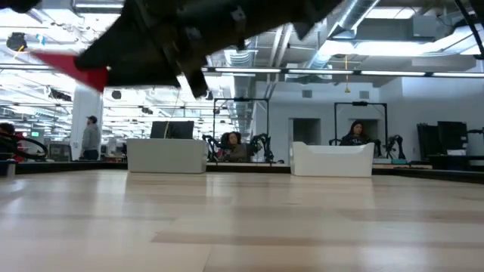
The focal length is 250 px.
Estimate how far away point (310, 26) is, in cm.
22.9
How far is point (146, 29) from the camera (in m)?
0.179
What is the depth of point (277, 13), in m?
0.224
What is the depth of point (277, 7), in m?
0.220
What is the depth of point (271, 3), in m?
0.216
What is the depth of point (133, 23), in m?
0.205
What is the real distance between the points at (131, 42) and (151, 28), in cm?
2.4
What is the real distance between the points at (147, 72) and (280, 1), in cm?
14.0
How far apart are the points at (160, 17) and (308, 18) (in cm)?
13.4
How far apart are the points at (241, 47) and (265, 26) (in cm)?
3.1
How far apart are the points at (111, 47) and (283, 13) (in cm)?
15.2
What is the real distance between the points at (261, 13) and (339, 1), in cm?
9.0
